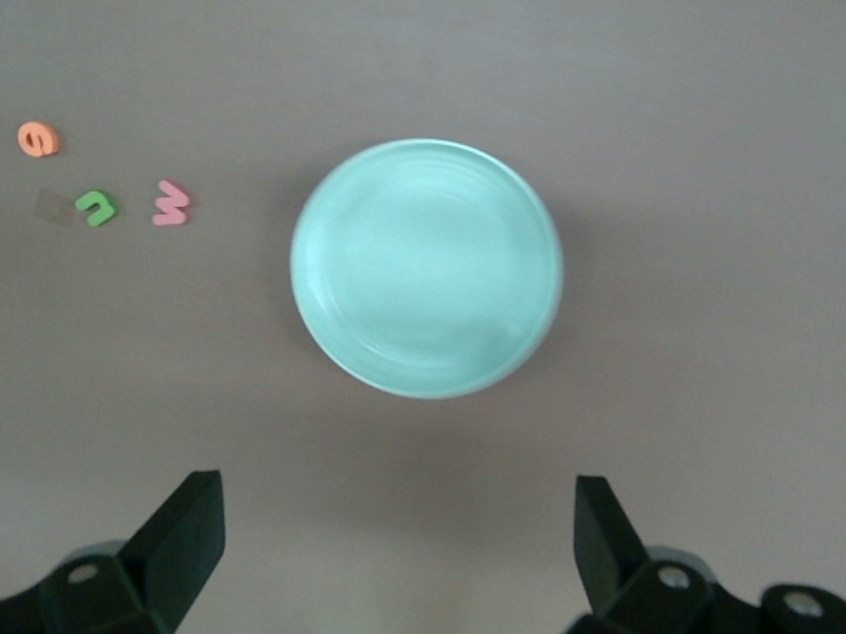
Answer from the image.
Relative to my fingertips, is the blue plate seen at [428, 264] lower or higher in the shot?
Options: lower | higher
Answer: higher
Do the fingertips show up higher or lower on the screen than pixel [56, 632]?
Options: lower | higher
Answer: higher
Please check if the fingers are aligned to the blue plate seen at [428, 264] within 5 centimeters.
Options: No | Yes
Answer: Yes
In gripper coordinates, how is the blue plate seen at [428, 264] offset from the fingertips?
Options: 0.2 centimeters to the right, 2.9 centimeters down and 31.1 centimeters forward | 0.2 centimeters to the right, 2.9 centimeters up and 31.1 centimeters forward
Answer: 0.2 centimeters to the right, 2.9 centimeters up and 31.1 centimeters forward
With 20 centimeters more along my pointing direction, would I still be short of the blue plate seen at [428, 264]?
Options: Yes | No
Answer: Yes
